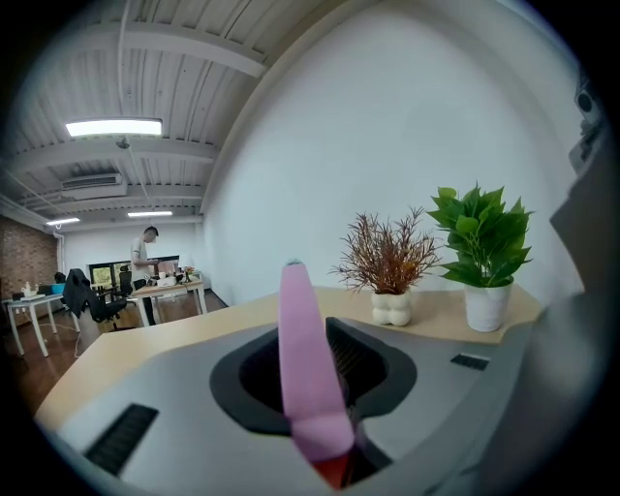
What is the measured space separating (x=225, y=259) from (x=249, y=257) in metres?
1.115

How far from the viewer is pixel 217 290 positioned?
3.187 m

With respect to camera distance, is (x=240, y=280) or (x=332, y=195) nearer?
(x=332, y=195)

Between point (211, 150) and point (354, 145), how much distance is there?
3.078m

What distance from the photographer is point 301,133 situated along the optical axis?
2.955ft

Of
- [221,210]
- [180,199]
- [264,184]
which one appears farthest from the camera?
[180,199]

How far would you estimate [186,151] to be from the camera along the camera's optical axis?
75.65 inches

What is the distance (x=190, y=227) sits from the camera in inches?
170.58

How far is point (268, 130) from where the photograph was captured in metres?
1.196

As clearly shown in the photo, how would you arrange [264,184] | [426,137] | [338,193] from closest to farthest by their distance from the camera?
[426,137] → [338,193] → [264,184]

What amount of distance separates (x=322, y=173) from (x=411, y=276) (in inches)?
29.91

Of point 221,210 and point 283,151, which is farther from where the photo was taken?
point 221,210

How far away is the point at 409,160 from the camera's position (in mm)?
493

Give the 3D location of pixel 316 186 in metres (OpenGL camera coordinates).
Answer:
(0.039, 0.381, -0.857)

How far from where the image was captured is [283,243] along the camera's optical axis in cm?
112.9

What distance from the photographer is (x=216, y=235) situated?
2.721 metres

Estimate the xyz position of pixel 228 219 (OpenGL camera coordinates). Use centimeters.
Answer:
(-127.8, 45.2, -209.2)

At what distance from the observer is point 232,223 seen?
1.937 m

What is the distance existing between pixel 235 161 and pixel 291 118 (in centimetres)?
126.1

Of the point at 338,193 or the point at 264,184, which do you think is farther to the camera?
the point at 264,184

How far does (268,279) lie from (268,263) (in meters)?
0.155

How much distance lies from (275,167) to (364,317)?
1.258 meters

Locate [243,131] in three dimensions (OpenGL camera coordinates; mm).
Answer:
(-937, 1659, -1636)
